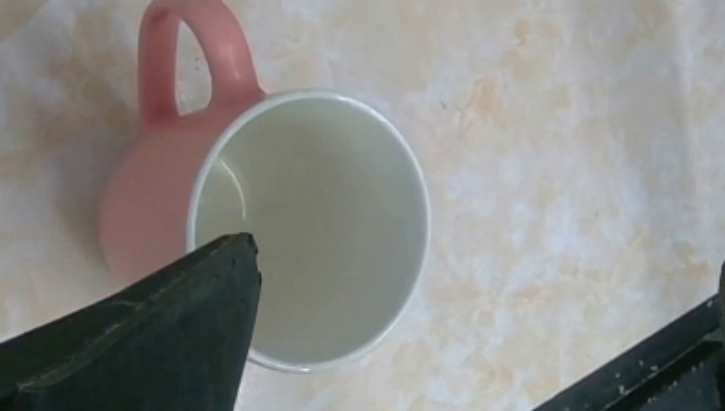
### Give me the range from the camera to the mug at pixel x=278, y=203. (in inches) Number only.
12.1

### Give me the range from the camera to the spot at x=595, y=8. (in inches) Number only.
18.3

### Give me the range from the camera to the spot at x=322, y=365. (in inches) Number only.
9.3

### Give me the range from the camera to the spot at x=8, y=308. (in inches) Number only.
11.3

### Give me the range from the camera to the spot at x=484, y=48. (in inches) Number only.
16.2

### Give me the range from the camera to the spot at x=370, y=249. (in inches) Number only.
10.6

